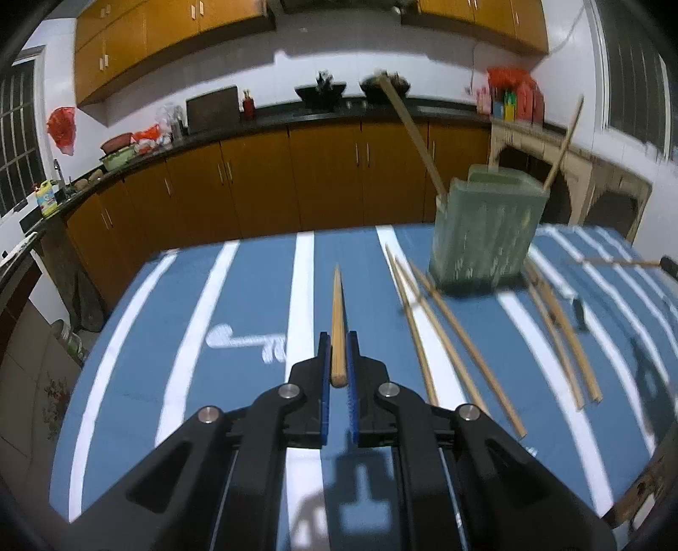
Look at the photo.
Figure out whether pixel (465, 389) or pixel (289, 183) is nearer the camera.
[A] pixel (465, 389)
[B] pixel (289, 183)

[A] pixel (465, 389)

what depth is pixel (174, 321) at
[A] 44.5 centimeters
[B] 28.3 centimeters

[B] 28.3 centimeters

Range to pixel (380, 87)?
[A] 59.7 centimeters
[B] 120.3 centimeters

[B] 120.3 centimeters

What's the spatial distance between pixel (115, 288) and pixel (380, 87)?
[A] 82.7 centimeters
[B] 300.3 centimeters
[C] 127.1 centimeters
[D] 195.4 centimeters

[D] 195.4 centimeters

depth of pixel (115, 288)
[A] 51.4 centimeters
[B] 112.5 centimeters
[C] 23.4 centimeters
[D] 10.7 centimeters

[B] 112.5 centimeters

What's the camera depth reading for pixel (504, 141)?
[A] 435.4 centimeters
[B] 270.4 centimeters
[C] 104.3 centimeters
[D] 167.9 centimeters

[C] 104.3 centimeters

